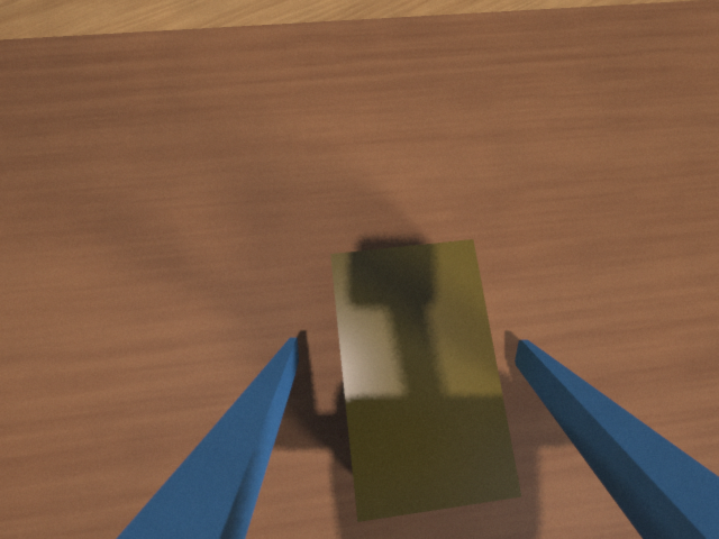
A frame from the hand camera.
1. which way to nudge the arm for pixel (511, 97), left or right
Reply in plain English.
To bring the tool in line with pixel (511, 97), nudge it right.
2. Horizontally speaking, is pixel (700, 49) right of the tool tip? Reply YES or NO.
YES
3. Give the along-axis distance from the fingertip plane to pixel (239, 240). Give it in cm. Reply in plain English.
In the pointing direction, the distance still to close between the jaws and pixel (239, 240) is 3.4 cm.
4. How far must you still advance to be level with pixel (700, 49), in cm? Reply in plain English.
Counting only the direction the gripper points, pixel (700, 49) is ahead of the jaw tips by 10.5 cm.
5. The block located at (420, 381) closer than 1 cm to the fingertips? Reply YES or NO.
NO
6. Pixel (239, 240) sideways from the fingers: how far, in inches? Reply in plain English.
The TCP must translate sideways to align with pixel (239, 240), by 3.2 in left.
